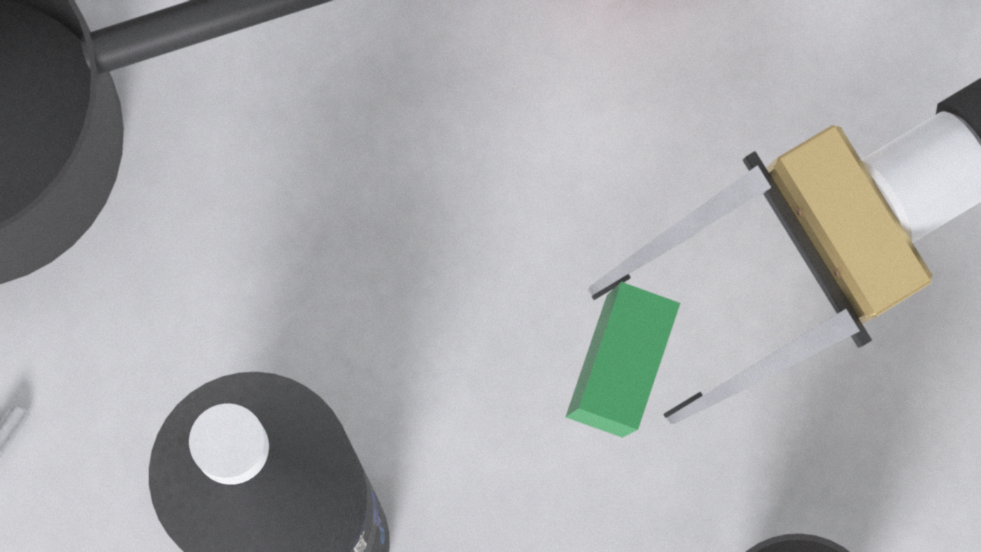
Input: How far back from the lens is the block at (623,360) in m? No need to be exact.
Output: 1.19 metres.
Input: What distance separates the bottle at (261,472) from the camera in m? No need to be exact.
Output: 1.04 metres.
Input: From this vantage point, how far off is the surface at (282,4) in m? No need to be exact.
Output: 1.28 metres.
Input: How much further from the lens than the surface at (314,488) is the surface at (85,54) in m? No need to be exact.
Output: 0.22 metres.
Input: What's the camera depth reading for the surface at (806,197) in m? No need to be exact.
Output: 1.22 metres.
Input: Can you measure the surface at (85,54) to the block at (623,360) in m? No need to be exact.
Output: 0.32 metres.
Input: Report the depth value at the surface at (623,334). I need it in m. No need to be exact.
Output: 1.20 metres.
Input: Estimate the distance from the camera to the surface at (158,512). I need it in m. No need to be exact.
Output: 1.09 metres.
